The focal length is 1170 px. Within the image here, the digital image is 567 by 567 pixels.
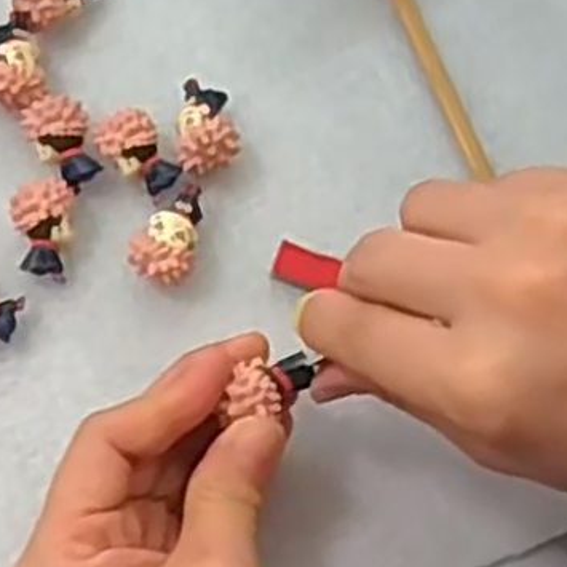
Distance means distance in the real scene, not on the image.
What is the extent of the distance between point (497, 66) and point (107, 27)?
0.134 m

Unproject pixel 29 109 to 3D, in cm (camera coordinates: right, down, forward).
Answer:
(-8.0, -5.5, 36.5)

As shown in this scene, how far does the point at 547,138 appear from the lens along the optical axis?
1.292ft

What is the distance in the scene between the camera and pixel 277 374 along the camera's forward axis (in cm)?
31.9

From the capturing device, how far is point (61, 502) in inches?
11.44

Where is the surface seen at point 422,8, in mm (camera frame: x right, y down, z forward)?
(48, -95, 405)

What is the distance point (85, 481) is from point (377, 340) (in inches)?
3.20

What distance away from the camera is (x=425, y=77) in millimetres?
394

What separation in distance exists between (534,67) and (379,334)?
16.5 cm

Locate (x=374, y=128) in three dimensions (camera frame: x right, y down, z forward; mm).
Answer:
(30, -51, 389)

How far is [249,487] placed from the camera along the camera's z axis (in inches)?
12.04

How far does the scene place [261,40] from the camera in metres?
0.400

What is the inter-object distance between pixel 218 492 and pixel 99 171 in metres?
0.119

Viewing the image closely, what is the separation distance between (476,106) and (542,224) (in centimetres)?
14.1

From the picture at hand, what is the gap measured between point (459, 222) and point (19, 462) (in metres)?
0.152

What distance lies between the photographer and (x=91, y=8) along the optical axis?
39.8 centimetres

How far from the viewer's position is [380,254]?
0.945 feet

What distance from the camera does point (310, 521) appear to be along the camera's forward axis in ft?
1.136
